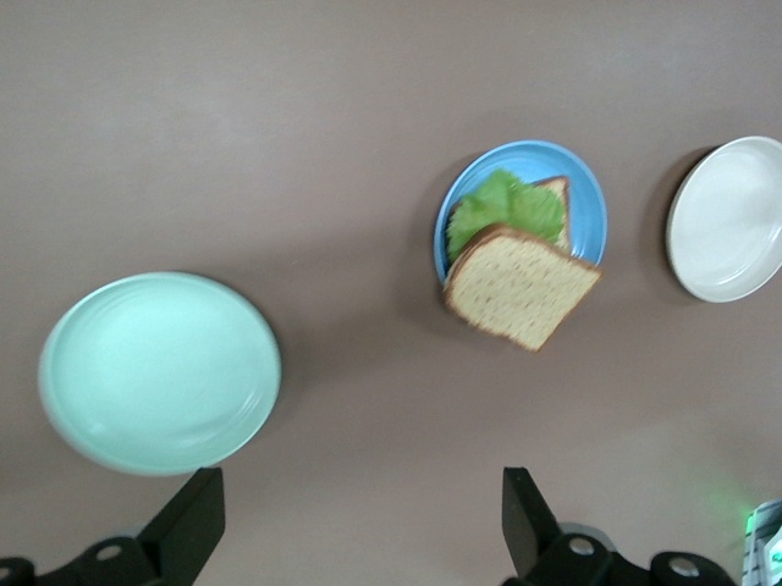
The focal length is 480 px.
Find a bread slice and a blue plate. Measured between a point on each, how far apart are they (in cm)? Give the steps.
Bread slice: at (515, 286), depth: about 46.8 cm
Blue plate: at (159, 372), depth: about 45.3 cm
Difference in the image plane: about 35.5 cm
Depth difference = 46.8 - 45.3 = 1.5 cm
Straight-line distance = sqrt(difference in the image plane^2 + depth difference^2) = sqrt(35.5^2 + 1.5^2) = 35.5 cm
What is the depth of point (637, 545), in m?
0.70
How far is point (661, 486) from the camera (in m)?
0.68
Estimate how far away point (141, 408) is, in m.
0.46
